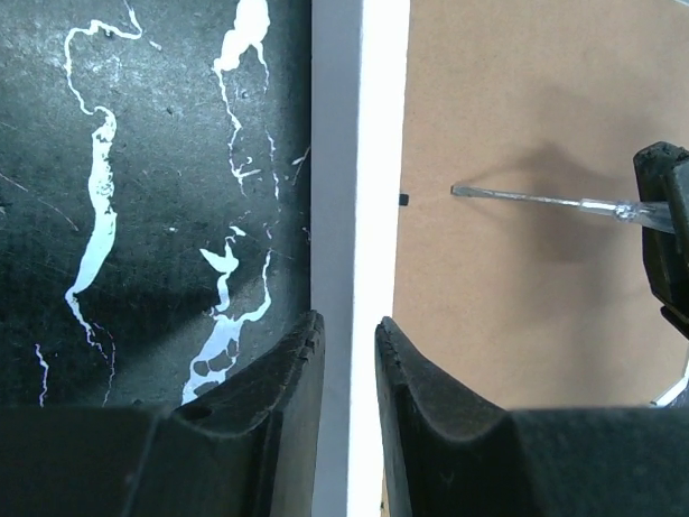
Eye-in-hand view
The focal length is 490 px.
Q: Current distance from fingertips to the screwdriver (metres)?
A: ~0.132 m
